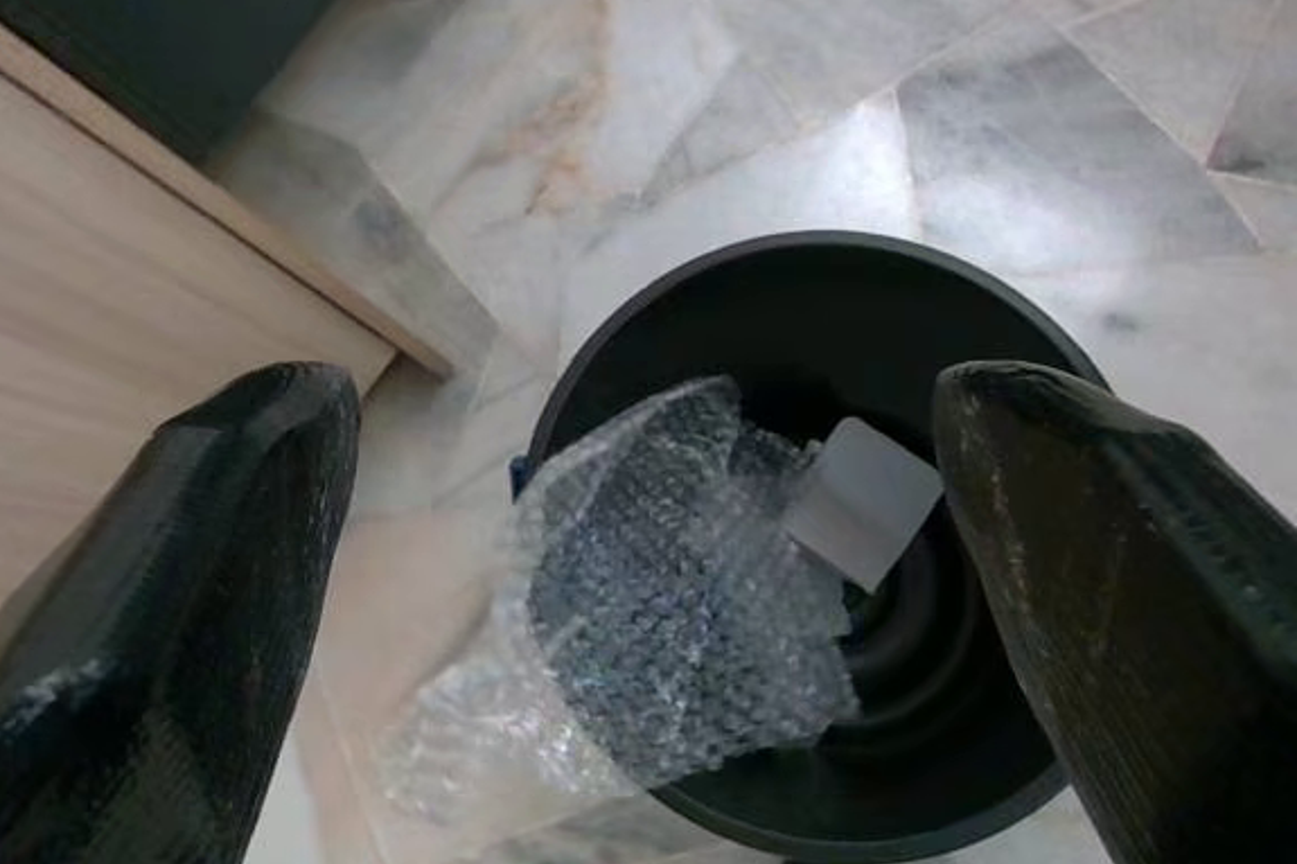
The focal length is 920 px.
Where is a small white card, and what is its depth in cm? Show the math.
Pixel: (867, 501)
Endpoints: (821, 556), (899, 442)
Span in the image = sqrt((899 - 821)^2 + (556 - 442)^2) = 138 px
Physical span: about 10.0 cm
Distance = focal length * physical span / span in the image = 920 * 10.0 / 138 = 66.7 cm
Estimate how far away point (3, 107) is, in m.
0.416
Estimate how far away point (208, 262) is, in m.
0.553
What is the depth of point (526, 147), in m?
0.896
